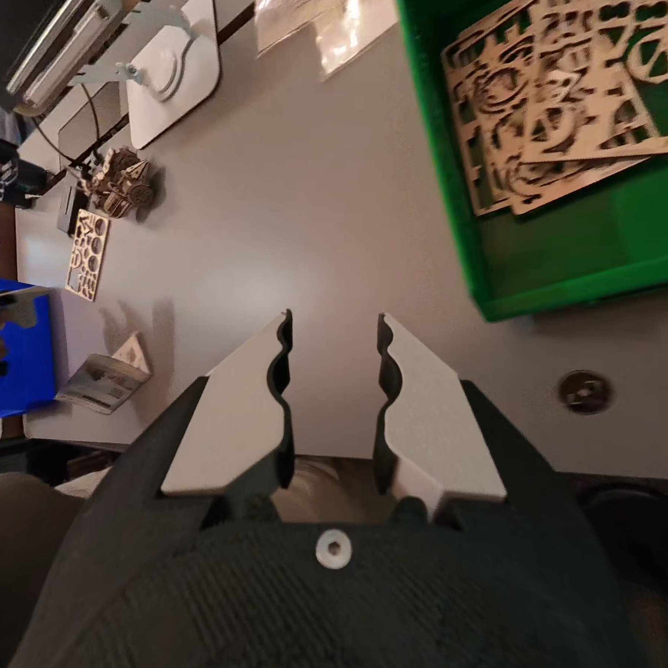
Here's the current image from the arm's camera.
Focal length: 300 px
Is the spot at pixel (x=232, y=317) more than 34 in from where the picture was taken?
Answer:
no
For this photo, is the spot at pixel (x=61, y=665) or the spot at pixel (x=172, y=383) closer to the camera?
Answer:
the spot at pixel (x=61, y=665)
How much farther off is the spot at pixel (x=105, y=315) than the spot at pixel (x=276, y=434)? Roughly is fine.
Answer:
about 20 in
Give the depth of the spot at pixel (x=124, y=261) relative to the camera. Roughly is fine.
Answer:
about 22 in
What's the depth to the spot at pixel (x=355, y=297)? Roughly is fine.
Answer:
about 13 in
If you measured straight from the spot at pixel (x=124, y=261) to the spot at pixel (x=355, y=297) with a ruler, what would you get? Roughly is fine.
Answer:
about 19 in
